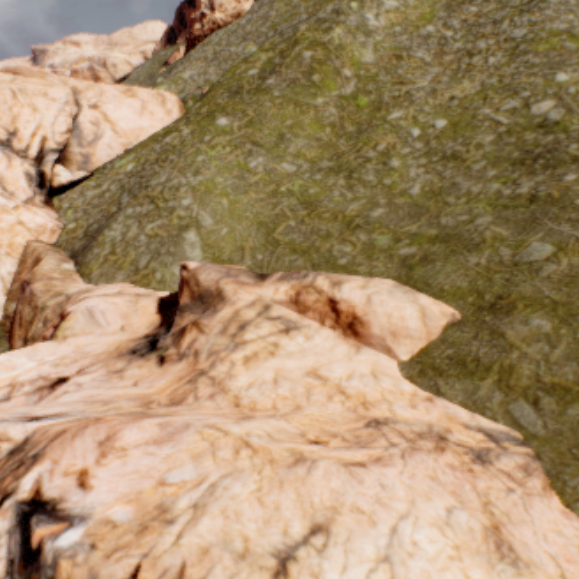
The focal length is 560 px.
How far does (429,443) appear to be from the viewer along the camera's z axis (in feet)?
46.3

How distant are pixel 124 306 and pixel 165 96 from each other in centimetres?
2828

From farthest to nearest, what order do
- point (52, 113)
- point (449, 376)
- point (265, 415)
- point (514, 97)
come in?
1. point (52, 113)
2. point (514, 97)
3. point (449, 376)
4. point (265, 415)

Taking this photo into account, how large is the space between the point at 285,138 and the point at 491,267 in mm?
18682

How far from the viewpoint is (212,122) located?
3827 centimetres

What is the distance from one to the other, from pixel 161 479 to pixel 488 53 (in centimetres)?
3647

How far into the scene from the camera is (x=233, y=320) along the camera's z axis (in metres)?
20.0

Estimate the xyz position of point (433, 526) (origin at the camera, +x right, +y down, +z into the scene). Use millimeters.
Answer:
(2415, 3955, 10109)

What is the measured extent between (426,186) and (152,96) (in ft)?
91.3

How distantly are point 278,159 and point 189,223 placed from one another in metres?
7.77

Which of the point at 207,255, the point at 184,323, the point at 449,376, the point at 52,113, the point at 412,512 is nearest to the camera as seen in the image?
the point at 412,512

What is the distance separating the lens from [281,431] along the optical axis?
12791 millimetres

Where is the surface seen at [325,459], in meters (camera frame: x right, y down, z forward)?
(0.65, 3.11, 10.92)

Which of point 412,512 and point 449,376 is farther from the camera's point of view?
point 449,376

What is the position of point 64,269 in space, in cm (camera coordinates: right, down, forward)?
(-1225, -120, 3031)

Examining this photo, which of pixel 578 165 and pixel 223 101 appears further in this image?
pixel 223 101

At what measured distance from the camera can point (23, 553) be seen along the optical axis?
9.83 meters

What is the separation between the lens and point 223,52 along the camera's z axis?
65636 mm

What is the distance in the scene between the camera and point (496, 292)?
20214mm

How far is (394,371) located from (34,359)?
13.8m

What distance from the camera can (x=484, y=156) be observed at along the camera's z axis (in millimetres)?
28899

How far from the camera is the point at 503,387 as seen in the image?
16.5 meters

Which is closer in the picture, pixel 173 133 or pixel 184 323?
pixel 184 323
